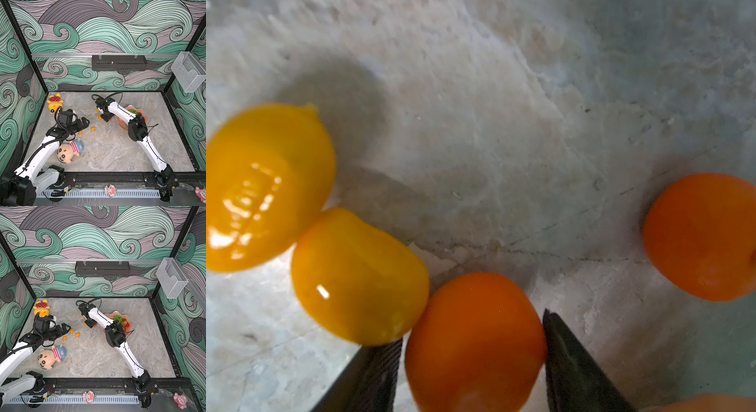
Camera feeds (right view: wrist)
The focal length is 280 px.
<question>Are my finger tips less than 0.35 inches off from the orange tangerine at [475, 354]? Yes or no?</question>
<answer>No.</answer>
